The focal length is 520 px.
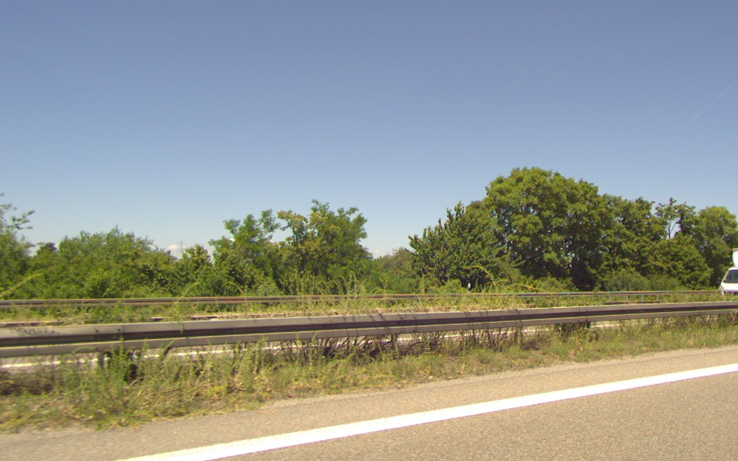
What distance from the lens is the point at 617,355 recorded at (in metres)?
8.44

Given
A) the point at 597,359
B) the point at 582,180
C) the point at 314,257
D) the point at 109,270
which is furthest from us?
the point at 582,180

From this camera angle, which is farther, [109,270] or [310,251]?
[310,251]

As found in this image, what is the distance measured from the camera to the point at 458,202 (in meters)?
37.5

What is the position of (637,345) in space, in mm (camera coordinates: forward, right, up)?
(9281, 4969, -2036)

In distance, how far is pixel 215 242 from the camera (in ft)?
114

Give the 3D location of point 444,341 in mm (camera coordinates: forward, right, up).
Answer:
(8640, 1281, -1802)

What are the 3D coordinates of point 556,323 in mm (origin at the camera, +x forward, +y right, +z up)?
(9959, 3693, -1760)

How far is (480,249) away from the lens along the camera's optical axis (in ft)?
121

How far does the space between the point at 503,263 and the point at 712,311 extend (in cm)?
2900

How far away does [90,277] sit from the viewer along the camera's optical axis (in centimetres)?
2476

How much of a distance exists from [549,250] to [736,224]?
101 feet

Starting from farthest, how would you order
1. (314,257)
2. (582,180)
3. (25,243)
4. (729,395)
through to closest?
(582,180)
(314,257)
(25,243)
(729,395)

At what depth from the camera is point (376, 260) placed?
107 ft

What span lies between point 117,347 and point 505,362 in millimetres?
5248

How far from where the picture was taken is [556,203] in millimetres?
45534

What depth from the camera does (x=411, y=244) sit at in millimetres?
40722

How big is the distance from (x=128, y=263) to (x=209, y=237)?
6.32m

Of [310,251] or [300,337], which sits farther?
[310,251]

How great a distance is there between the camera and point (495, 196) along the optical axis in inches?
1629

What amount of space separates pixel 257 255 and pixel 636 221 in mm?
36943

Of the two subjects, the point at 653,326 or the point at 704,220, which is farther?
the point at 704,220

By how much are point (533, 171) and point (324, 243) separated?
18.1m
